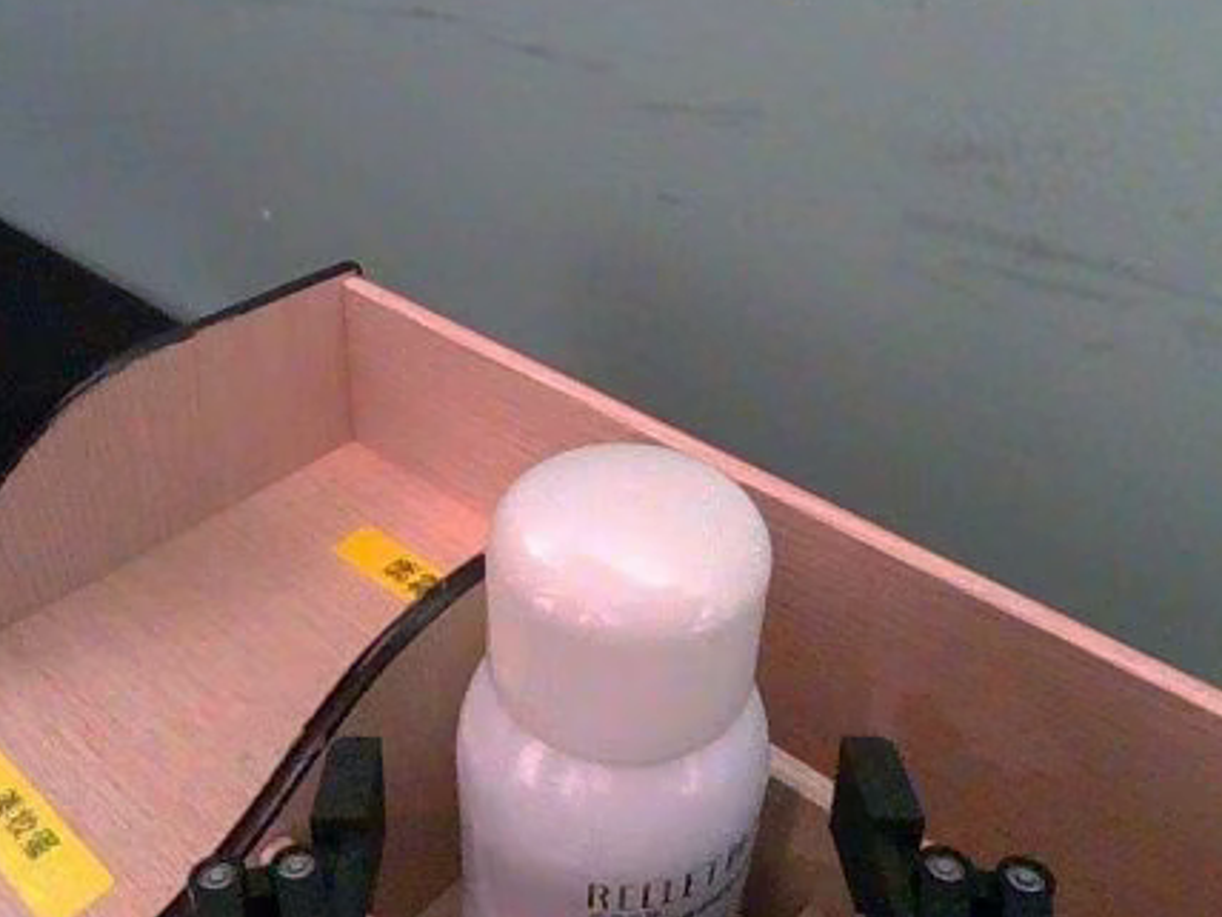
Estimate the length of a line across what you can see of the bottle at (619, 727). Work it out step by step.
Real size ≈ 4.1 cm
Edge pixels: (461, 725), (766, 729)
Size in pixels = √((766 - 461)² + (729 - 725)²) = 305 px
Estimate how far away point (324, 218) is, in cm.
45.8
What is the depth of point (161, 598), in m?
0.278
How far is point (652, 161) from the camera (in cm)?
33.9
